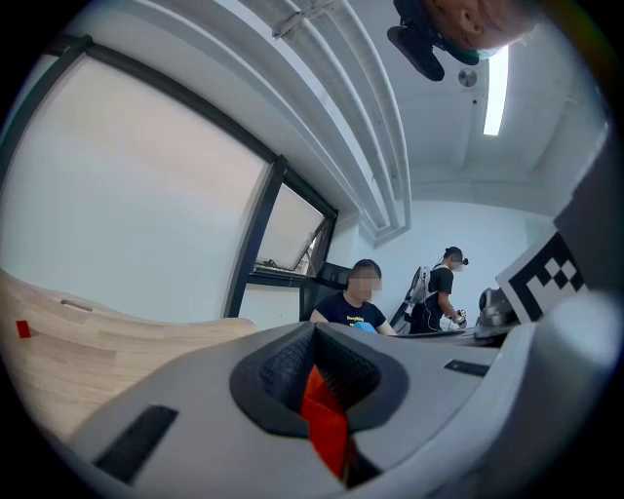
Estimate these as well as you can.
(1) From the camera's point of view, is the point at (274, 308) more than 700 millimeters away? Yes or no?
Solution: Yes
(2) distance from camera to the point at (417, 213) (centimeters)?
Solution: 208.2 centimeters from the camera.
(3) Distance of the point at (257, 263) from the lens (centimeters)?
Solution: The camera is 122.5 centimeters from the point at (257, 263).
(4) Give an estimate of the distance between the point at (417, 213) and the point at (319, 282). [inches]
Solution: Approximately 86.6 inches.
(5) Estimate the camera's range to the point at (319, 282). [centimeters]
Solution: 93.6 centimeters.
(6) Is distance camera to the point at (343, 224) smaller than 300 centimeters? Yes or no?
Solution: Yes
